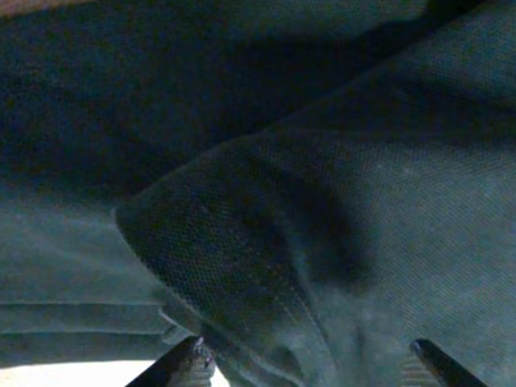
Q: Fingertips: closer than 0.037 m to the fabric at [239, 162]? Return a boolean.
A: False
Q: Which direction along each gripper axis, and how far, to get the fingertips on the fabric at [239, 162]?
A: 0.019 m to the left, 0.034 m up, 0.039 m forward
